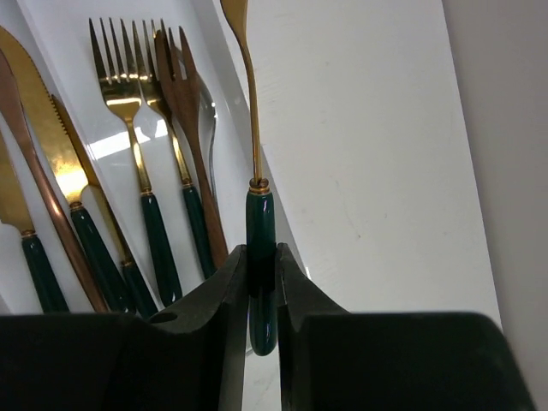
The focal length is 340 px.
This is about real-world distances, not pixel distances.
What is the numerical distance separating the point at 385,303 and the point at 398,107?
0.20 m

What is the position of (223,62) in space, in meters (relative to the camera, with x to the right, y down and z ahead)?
(-0.038, -0.106, 0.247)

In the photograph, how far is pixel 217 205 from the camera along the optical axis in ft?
0.81

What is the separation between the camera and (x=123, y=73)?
0.21 metres

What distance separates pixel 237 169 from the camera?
25.7 centimetres

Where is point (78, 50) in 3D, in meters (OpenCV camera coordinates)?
(-0.122, -0.097, 0.206)

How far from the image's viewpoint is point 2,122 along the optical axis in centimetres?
19.4

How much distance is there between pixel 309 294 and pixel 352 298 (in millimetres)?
251

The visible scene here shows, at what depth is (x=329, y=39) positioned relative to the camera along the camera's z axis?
289mm

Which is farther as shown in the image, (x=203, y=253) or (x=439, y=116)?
(x=439, y=116)

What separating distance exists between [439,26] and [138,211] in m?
0.34

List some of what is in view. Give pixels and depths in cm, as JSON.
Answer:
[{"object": "white three-compartment tray", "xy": [81, 60], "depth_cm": 20.7}, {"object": "gold utensil", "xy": [260, 218], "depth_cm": 13.5}]

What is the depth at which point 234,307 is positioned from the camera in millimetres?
88

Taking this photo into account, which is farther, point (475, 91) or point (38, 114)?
point (475, 91)

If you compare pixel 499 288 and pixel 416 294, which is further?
pixel 499 288

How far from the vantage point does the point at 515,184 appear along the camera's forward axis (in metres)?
0.36

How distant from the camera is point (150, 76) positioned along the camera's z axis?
0.22 meters

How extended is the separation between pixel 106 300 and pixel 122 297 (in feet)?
0.04
